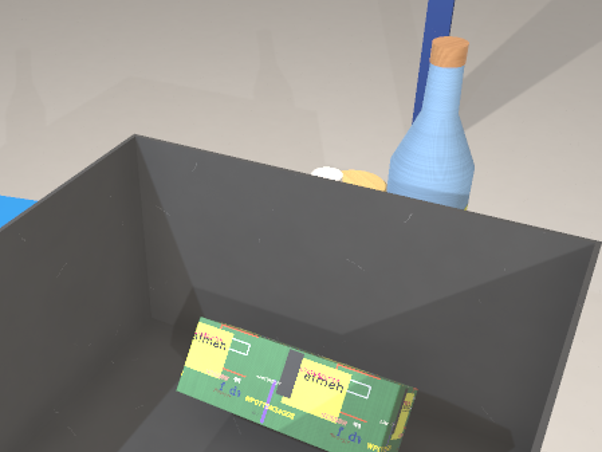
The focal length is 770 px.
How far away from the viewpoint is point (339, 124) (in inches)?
112.39

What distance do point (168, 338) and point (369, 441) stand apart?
280mm

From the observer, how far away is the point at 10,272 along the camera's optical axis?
586 millimetres

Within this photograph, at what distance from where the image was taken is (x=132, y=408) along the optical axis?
70.9 cm

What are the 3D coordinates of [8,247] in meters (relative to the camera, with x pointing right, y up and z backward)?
(-0.227, -0.016, -0.578)

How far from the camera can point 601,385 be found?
5.791ft

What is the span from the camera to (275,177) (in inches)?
26.22

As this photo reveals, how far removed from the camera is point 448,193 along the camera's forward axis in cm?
72.9

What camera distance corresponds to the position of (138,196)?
2.426 ft

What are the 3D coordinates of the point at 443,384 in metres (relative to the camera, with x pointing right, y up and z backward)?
(0.123, -0.140, -0.700)

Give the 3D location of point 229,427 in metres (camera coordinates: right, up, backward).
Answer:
(-0.065, -0.184, -0.698)

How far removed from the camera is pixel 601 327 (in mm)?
1933

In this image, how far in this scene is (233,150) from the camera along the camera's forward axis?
2.66m
